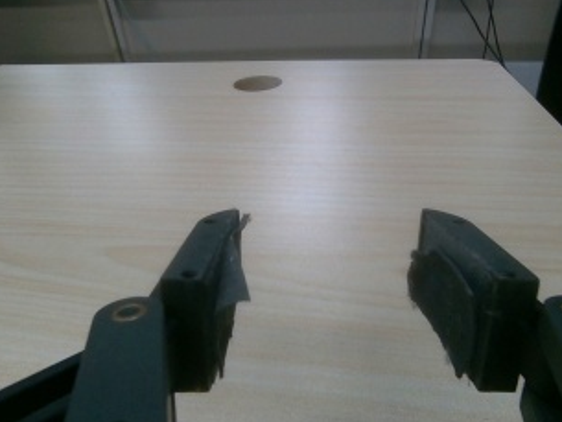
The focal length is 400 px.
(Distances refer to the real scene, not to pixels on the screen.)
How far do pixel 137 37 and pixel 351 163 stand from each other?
1641 millimetres

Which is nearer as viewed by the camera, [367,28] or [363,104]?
[363,104]

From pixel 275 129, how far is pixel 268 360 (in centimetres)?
21.2

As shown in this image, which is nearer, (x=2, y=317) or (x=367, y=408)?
(x=367, y=408)

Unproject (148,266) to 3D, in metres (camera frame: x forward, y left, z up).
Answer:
(0.204, 0.067, -0.028)

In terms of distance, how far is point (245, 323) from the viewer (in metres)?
0.17

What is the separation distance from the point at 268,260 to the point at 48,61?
74.36 inches

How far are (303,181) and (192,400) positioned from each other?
15.3cm

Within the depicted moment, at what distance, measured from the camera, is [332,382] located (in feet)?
0.48

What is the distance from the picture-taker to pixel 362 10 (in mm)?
1468

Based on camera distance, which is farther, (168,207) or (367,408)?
(168,207)

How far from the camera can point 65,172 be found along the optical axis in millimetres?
287

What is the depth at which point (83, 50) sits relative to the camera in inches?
65.24

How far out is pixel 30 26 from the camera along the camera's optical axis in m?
1.60

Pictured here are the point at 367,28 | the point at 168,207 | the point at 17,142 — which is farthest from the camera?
the point at 367,28

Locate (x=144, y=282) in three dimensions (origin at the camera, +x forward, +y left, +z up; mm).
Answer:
(194, 65, -35)

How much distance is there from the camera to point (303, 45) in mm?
1591

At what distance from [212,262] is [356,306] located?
0.364 ft

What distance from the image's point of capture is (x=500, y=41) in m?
1.41

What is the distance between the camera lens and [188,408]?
14.1cm

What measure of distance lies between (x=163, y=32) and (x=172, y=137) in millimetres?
1502

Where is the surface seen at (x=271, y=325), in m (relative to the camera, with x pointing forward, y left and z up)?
(0.168, 0.004, -0.048)

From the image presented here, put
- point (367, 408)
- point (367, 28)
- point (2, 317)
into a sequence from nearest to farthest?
point (367, 408) < point (2, 317) < point (367, 28)
